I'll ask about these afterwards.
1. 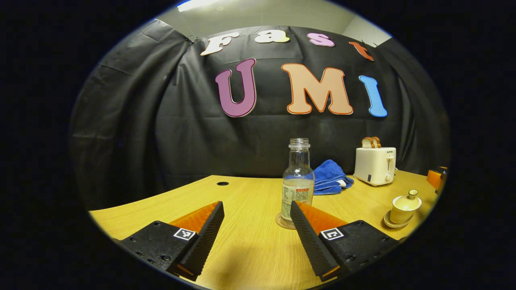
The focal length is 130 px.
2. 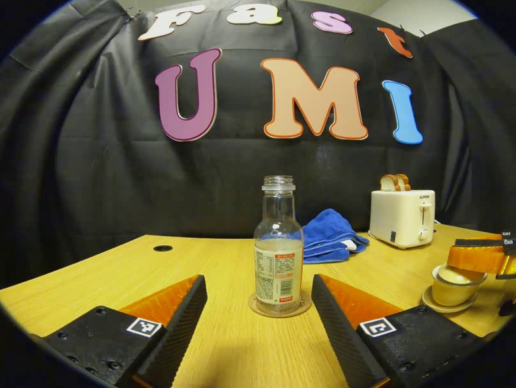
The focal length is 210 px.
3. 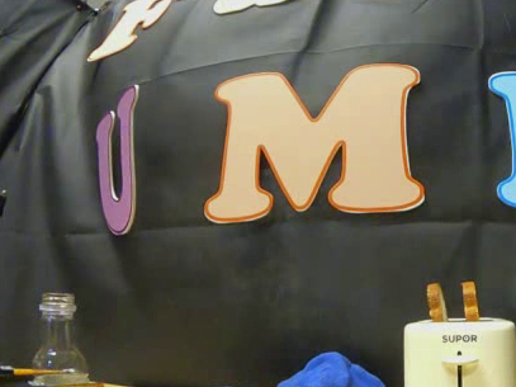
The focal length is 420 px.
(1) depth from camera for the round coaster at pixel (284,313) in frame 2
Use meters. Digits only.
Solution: 0.219
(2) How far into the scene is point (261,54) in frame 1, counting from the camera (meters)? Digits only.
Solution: 0.561
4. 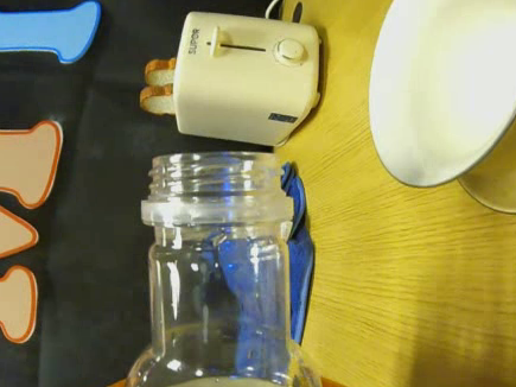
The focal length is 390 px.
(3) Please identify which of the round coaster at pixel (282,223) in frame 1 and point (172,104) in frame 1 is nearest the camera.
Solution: round coaster at pixel (282,223) in frame 1
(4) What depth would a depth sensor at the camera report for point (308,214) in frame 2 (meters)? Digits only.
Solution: 0.603
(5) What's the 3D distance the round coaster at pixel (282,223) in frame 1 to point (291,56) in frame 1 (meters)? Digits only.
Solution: 0.818
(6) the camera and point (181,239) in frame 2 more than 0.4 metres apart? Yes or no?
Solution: yes
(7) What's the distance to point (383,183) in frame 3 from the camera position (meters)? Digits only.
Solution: 0.676
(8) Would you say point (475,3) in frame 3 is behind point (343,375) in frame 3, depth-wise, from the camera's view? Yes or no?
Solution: yes
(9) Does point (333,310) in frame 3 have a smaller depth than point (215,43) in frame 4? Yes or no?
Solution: no
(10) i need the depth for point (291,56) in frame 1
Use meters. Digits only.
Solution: 0.521
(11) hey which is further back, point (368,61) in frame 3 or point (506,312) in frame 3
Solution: point (368,61) in frame 3
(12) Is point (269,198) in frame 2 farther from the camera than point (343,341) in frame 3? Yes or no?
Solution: no
